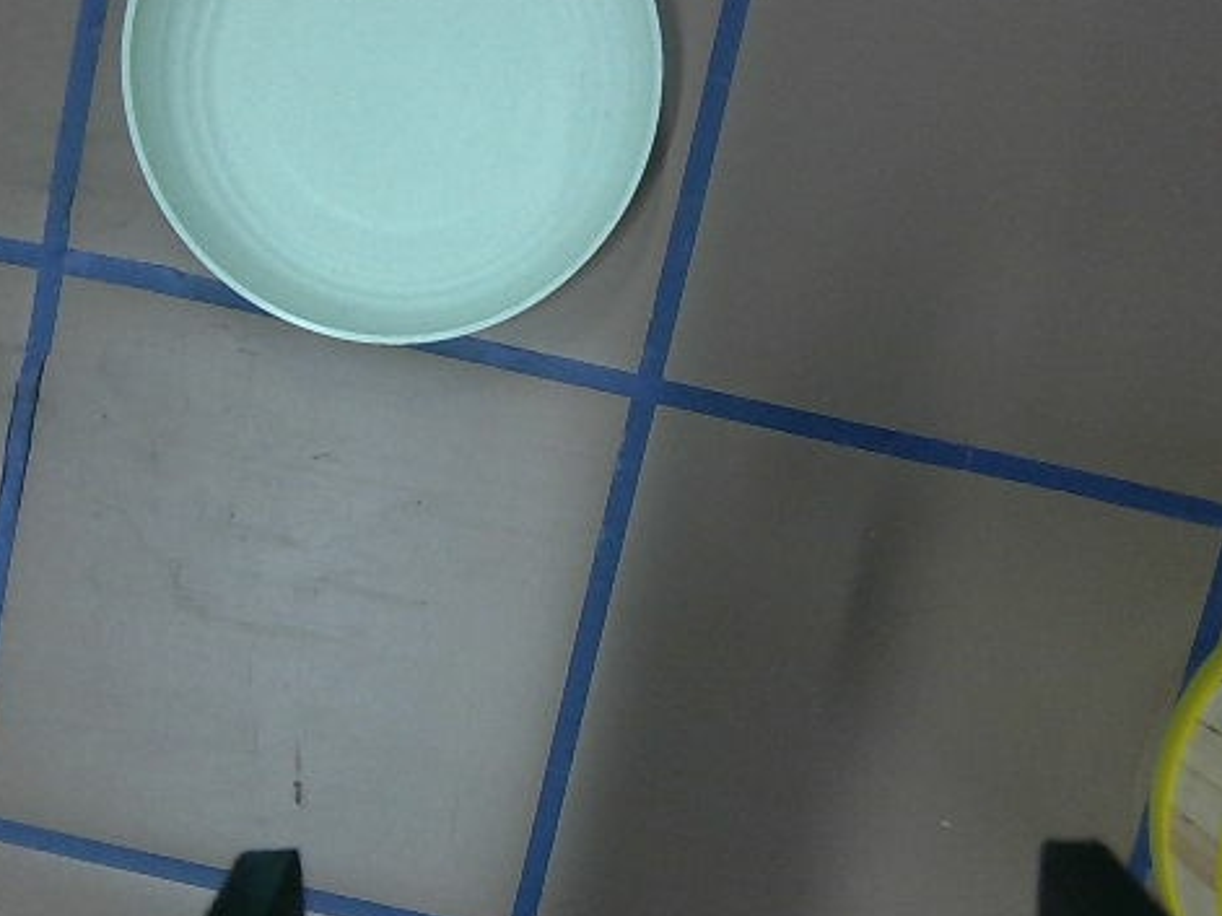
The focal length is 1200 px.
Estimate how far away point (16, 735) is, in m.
0.501
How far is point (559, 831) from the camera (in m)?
0.499
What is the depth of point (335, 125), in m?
0.467
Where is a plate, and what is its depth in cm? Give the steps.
Location: (393, 29)
Edge pixels: (125, 79), (660, 79)
Size in pixels = 660 - 125 = 535 px
Real size ≈ 20.0 cm
Distance = focal length · real size / size in pixels = 1200 · 20.0 / 535 = 44.9 cm
